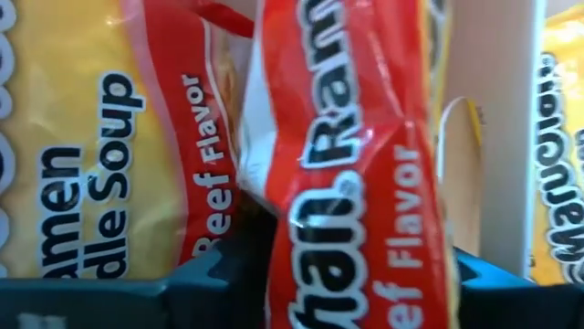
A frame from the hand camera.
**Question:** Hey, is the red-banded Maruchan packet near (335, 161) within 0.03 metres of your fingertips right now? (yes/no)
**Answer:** no

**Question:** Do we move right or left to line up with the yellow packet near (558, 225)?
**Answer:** My answer: right.

